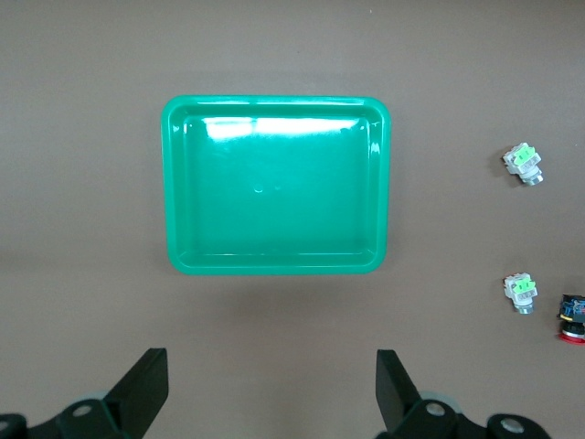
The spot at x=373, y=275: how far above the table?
0.0 inches

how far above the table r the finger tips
16.0 inches

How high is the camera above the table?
21.9 inches

